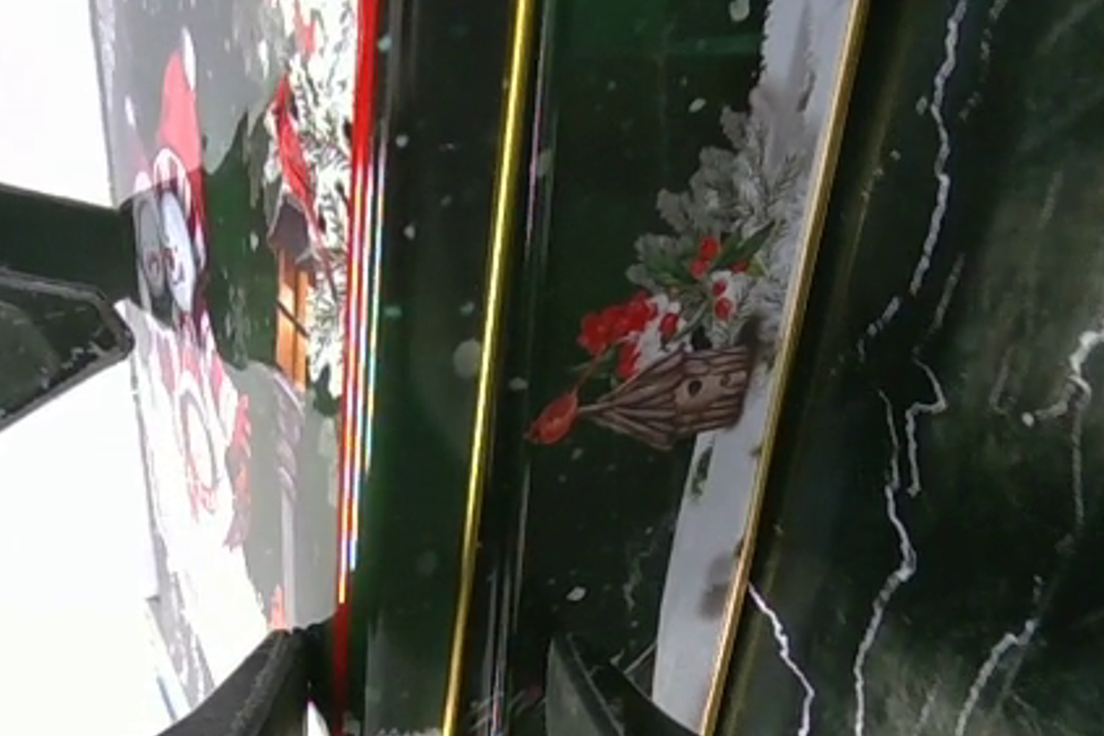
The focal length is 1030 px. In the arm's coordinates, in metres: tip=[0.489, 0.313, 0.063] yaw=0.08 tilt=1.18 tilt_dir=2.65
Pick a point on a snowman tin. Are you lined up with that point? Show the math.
Snowman tin: at (473, 155)
Spot straight below the gripper: (429, 653)
Error right in the image ≈ 0.016 m
Error up in the image ≈ 0.069 m
Image right, in the arm's axes = (cos(yaw), sin(yaw)) = (cos(0.08), sin(0.08)) = (0.997, 0.080)
Image up, in the arm's axes = (-sin(yaw), cos(yaw)) = (-0.080, 0.997)
Move = error right * image right + error up * image up = 0.016 * (0.997, 0.080) + 0.069 * (-0.080, 0.997) = (0.010, 0.070) m
Goal = tip + move = (0.489, 0.313) + (0.010, 0.070) = (0.499, 0.383) m
Length of the move = sqrt(0.010^2 + 0.070^2) = 0.071 m
Lined up (within 0.02 m)? 0.071 >= 0.02, so no
